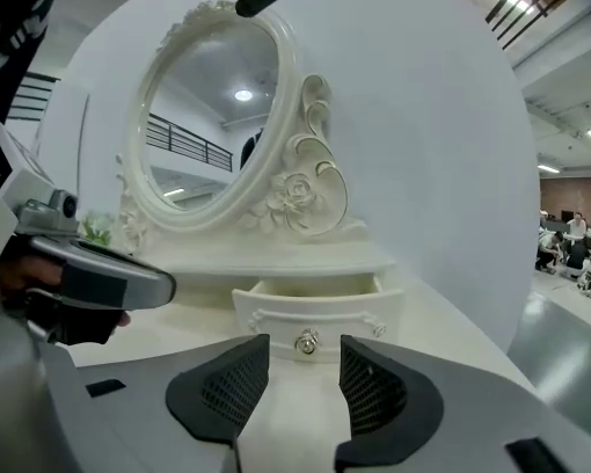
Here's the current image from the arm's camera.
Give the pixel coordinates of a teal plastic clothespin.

This image doesn't seem to have a teal plastic clothespin in it.

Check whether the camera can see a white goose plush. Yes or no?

No

How far is the surface at 391,227 from me, looking through this camera? Reply in plain English.

Around 30.0 centimetres.

